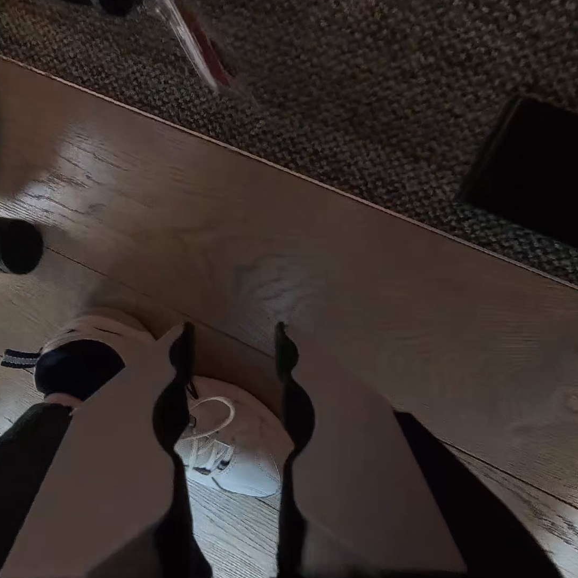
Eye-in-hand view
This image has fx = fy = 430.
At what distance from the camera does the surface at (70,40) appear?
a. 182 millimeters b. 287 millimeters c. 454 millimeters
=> c
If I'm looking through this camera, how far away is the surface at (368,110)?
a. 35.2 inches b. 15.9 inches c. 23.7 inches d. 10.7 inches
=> b
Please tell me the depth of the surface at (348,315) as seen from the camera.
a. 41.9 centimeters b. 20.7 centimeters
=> a
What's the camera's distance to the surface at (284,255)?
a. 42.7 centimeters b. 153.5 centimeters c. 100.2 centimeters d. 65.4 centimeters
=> a
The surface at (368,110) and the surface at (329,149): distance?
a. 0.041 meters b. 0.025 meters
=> a
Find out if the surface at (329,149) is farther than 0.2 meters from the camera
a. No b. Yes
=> b
